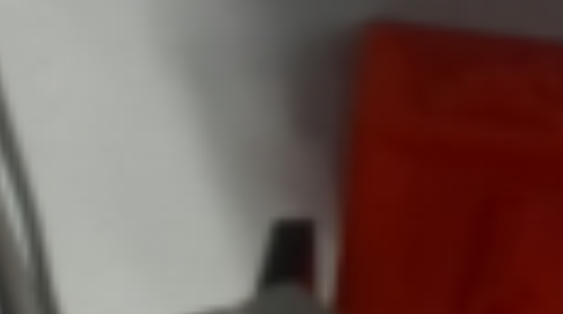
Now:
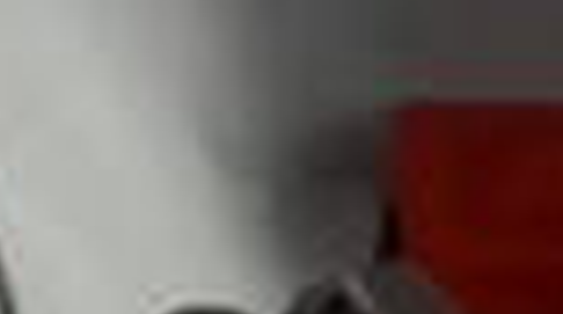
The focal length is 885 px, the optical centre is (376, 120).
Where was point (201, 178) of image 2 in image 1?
[210, 104]
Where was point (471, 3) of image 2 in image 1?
out of view
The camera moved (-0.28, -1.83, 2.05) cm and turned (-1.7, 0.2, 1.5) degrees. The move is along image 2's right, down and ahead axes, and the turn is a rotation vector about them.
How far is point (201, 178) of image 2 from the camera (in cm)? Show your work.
Same point in image 1: (210, 104)
Lens distortion: small
Without the rotation = (210, 104) rotated by (1.7, -0.2, -1.5) degrees = (206, 82)
Shift in y = 82 - 178 = -96 px
Pixels from centre = 82 - 120 = -38 px
Depth = (focal length * move down - pixels from centre * move ahead) / shift = (885 * (-1.83) - (-38) * 2.05) / (-96) = (-1619.55 - (-77.9)) / (-96) = -1541.65 / (-96) = 16.1 cm
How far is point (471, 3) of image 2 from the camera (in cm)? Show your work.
Same point in image 1: out of view, so can't triangulate
Estimated depth ≈ 14.6 cm
